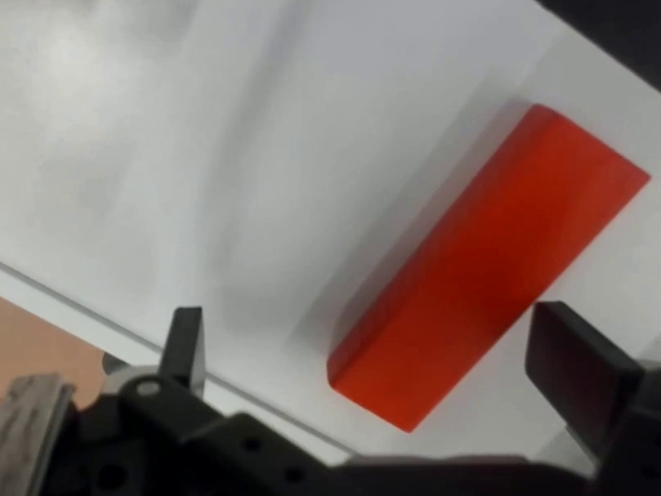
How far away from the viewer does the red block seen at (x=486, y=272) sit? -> 6.3 inches
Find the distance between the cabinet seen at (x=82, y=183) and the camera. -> 6.3 inches
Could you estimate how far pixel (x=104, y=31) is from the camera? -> 5.8 inches
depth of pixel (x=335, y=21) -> 5.7 inches
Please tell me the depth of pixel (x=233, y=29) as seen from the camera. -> 5.7 inches
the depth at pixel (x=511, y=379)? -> 7.3 inches
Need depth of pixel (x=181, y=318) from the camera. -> 5.6 inches
